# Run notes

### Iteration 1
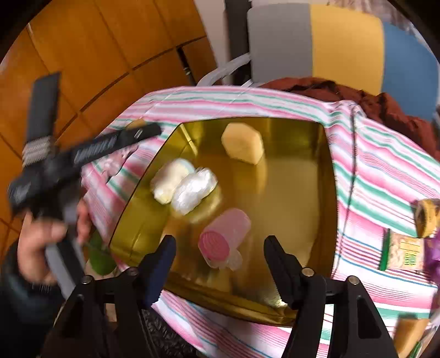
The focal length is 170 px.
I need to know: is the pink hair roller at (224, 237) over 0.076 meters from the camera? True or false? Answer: True

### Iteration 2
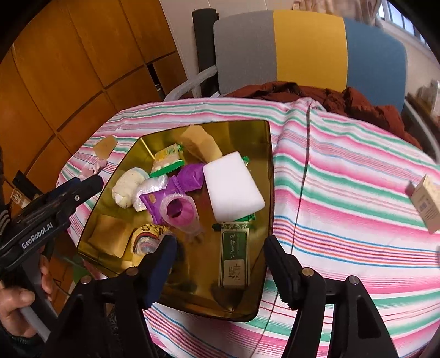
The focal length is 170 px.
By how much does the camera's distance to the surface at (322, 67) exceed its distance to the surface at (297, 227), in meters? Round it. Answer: 0.34
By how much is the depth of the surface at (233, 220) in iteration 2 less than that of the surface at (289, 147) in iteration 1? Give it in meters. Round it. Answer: 0.07

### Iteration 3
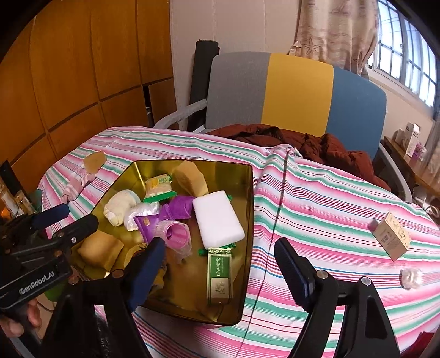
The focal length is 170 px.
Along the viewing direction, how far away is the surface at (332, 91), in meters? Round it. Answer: 0.61
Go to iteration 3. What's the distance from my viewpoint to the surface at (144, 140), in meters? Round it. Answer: 0.54
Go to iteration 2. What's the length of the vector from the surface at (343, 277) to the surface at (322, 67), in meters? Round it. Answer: 0.85
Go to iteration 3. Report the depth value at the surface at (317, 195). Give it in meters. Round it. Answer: 0.32
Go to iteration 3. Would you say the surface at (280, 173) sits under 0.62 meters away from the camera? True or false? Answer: True
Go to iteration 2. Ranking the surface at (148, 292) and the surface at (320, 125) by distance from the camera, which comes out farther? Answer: surface at (320, 125)
